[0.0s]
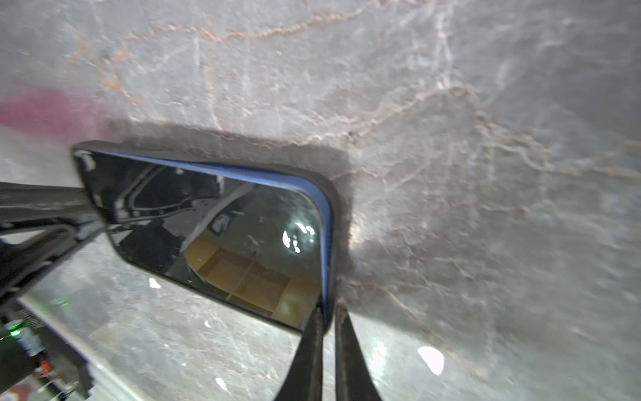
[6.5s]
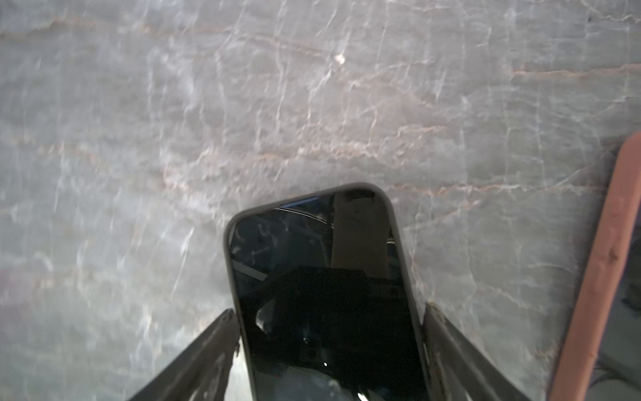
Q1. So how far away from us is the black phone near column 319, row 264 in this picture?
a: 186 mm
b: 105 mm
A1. b

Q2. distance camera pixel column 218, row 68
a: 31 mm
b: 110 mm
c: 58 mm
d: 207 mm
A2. b

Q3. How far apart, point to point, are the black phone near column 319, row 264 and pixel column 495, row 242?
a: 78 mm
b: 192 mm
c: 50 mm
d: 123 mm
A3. a

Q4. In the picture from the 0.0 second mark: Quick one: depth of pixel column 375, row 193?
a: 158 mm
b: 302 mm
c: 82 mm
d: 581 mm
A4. c

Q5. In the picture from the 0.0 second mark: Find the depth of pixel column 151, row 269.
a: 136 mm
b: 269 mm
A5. a

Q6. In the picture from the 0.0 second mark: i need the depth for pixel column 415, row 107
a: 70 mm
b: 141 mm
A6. a

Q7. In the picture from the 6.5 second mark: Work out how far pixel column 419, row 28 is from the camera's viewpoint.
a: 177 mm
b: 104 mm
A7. b

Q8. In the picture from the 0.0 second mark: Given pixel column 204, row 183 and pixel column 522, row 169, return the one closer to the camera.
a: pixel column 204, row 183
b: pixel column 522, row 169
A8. b

